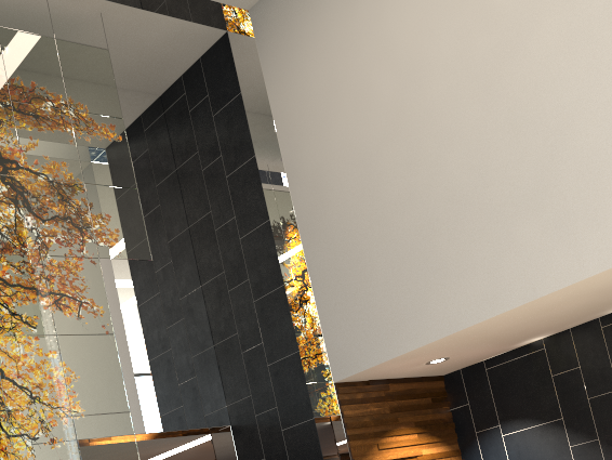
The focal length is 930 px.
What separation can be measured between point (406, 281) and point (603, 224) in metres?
1.53

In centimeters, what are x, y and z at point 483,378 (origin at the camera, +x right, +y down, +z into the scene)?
(147, 121, 769)

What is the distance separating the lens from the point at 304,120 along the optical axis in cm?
758

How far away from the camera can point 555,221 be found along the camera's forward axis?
5.86m

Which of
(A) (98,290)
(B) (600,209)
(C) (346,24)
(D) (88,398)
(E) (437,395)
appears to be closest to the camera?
(B) (600,209)

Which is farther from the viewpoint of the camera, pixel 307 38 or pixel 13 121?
pixel 307 38

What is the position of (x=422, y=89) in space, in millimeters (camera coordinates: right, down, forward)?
(782, -913, 6725)

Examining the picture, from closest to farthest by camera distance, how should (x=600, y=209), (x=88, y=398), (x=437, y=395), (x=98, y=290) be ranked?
1. (x=600, y=209)
2. (x=88, y=398)
3. (x=98, y=290)
4. (x=437, y=395)

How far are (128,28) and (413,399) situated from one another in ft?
12.4

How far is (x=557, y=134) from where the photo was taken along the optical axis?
233 inches

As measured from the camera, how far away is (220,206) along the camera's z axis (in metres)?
8.32

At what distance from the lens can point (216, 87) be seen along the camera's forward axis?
843 cm

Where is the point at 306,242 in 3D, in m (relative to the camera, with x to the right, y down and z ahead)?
(0.00, 0.11, 7.48)

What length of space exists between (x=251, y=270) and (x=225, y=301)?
441 mm

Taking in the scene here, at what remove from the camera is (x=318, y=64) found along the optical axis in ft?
24.6

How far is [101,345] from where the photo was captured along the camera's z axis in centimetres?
643

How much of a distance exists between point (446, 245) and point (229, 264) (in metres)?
2.36

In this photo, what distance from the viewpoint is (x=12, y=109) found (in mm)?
6770

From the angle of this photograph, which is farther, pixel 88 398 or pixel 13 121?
pixel 13 121

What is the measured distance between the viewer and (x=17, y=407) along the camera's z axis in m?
5.83

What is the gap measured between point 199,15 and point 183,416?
10.6 feet

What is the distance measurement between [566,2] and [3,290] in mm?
3877

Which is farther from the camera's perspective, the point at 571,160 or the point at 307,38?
the point at 307,38
